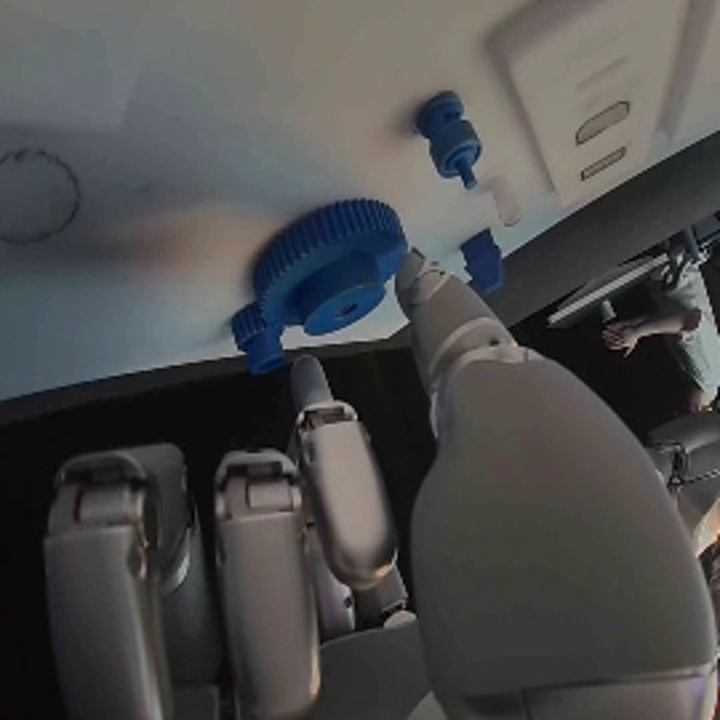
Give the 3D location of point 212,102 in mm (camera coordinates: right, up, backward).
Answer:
(-32, 44, -68)

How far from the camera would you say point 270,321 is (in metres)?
0.14

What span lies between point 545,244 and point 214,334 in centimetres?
24.0

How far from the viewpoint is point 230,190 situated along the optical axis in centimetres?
9.4

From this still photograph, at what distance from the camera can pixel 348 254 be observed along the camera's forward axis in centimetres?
13.0

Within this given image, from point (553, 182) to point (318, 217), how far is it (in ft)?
0.36

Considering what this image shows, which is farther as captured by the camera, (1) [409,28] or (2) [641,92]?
(2) [641,92]

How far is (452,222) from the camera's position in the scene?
0.559ft

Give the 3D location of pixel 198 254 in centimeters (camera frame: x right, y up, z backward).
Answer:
(-5.2, 2.8, -11.0)

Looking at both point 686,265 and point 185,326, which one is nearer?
point 185,326

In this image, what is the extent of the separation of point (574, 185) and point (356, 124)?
0.414 ft

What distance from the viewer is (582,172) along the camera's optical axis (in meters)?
0.14

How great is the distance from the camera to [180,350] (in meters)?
0.16

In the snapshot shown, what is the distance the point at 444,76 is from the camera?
0.283 ft

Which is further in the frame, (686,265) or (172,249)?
(686,265)

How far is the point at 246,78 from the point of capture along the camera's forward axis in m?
0.07

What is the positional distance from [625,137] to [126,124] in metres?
0.18

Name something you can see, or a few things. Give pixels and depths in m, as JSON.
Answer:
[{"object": "blue gear", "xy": [332, 268], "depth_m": 0.129}]
